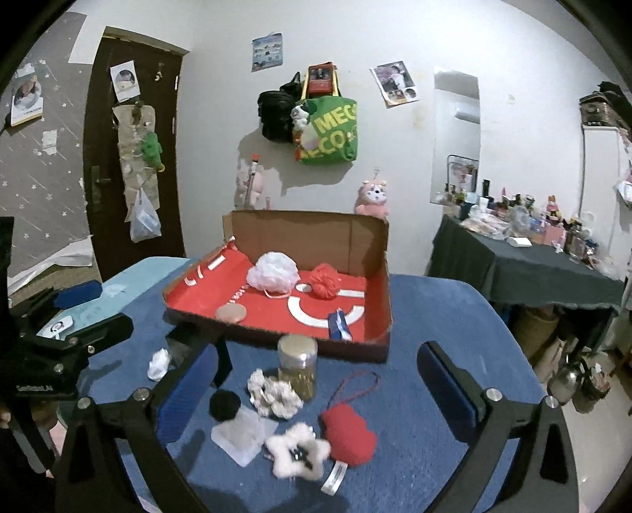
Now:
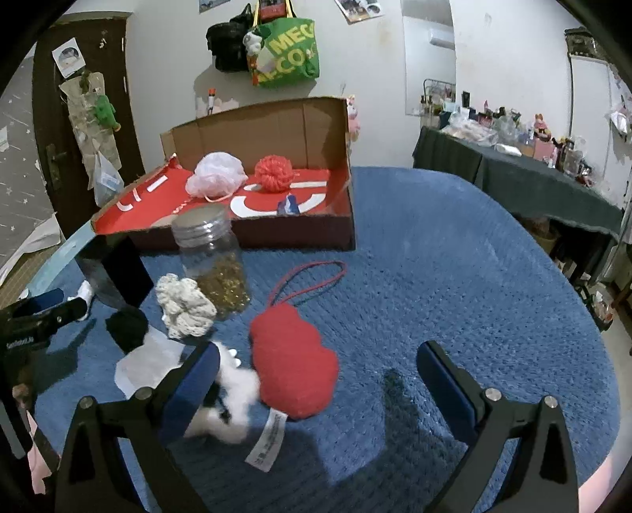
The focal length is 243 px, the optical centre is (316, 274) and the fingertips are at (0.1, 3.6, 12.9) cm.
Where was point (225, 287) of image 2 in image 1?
[306, 389]
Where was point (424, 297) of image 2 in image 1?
[428, 399]
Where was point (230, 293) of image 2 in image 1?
[307, 392]
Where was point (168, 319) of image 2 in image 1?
[258, 402]
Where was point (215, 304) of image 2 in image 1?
[301, 400]
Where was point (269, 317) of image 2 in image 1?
[334, 410]
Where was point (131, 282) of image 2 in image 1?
[220, 368]
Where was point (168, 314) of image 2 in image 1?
[259, 399]
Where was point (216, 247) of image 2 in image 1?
[305, 368]
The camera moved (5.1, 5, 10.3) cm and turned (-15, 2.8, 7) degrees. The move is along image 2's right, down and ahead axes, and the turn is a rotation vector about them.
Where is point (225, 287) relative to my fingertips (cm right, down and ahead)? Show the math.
In image 1: (306, 389)
Lens distortion: small
Corrected for the turn = (306, 389) rotated by (15, -2.8, -7) degrees = (305, 320)
Shift in x = 305 - 225 = 80 px
Pixels from centre = 305 - 316 = -11 px
Depth = (focal length * move right - pixels from centre * move ahead) / shift = (243 * 5.1 - (-11) * 10.3) / 80 = (1239.3 - (-113.3)) / 80 = 1352.6 / 80 = 16.9 cm
Right of the camera ≈ -6.7 cm
Down from the camera ≈ 1.0 cm
From the fingertips = (right, down, depth) - fingertips = (-6.7, 1.0, 16.9) - (0.1, 3.6, 12.9) = (-6.8, -2.6, 4.0) cm
If I closed now, would that point be between the fingertips? no
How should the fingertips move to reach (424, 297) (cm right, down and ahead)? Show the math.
In image 1: (428, 399)
Lens distortion: too large to triangulate
Depth by eye ≈ 17.5 cm
Right of the camera ≈ 8.3 cm
Down from the camera ≈ 1.8 cm
From the fingertips = (right, down, depth) - fingertips = (8.3, 1.8, 17.5) - (0.1, 3.6, 12.9) = (8.2, -1.8, 4.6) cm
If I closed now, would that point be between the fingertips? no
